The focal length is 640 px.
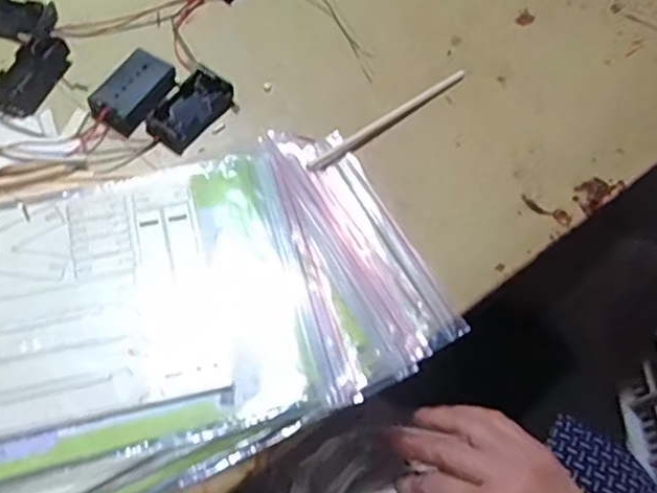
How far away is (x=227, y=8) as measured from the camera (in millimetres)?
478

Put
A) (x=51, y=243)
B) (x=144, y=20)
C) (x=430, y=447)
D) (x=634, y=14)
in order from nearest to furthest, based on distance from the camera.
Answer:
(x=51, y=243), (x=430, y=447), (x=144, y=20), (x=634, y=14)

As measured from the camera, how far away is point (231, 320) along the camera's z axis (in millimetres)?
342

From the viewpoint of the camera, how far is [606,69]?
1.667 ft

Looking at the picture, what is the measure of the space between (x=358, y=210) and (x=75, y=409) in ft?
0.678

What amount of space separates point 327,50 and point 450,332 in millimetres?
227

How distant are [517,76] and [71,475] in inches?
15.83

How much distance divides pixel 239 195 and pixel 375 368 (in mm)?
128

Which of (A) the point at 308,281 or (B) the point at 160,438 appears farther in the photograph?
(A) the point at 308,281

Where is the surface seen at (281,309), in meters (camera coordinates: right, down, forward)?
(-0.026, 0.034, 0.352)

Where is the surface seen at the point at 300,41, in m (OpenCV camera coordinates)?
(-0.022, -0.154, 0.476)

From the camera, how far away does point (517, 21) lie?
1.703ft

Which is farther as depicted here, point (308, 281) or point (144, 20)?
point (144, 20)

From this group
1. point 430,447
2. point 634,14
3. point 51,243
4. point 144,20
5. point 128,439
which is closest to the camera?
point 128,439

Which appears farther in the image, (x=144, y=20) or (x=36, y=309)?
(x=144, y=20)

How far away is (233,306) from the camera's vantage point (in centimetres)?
34.7

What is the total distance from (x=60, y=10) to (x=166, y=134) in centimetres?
14.8

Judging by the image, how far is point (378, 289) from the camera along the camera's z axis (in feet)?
1.268

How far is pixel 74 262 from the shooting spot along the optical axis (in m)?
0.345

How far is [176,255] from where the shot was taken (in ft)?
1.164

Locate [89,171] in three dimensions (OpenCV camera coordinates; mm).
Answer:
(-155, -49, 401)

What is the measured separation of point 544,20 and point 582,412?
52.6 centimetres

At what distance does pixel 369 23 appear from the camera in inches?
19.31
